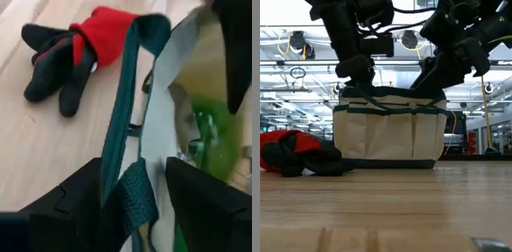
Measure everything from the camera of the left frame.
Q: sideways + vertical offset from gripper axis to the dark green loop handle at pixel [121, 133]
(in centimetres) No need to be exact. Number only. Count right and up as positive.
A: -1, +1
